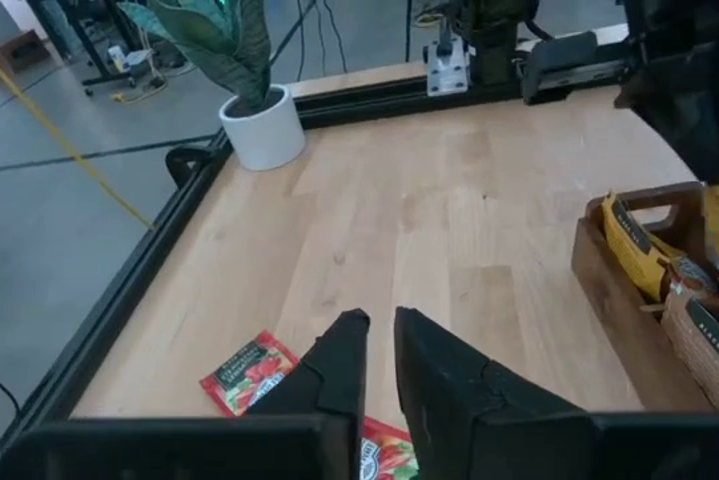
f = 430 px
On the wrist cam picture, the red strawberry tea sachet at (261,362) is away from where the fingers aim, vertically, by 5.5 inches down.
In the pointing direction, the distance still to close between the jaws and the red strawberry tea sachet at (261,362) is 7.1 inches.
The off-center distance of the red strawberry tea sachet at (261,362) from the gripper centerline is 2.6 inches left.
